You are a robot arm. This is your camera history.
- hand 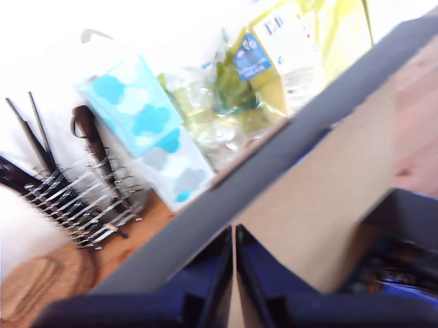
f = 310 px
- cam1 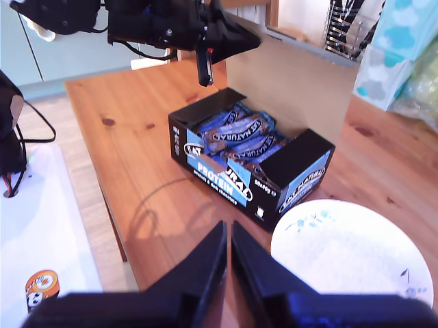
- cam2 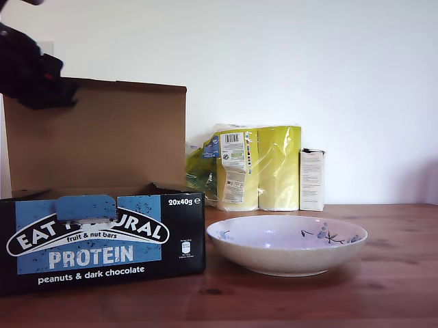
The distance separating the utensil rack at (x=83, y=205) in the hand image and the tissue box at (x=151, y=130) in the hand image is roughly 20 centimeters.
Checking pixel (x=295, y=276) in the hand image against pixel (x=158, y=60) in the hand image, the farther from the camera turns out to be pixel (x=158, y=60) in the hand image.
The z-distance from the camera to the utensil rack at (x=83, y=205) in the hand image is 55 centimeters.
